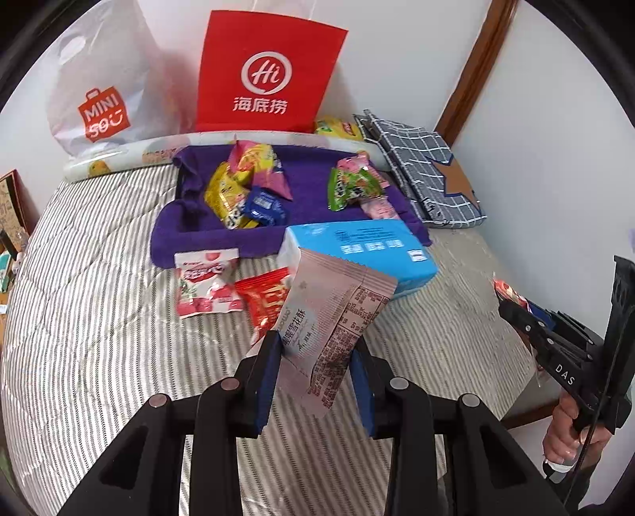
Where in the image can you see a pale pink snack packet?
(337, 318)

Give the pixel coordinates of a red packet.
(266, 302)

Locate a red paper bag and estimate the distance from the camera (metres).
(266, 76), 0.303 metres

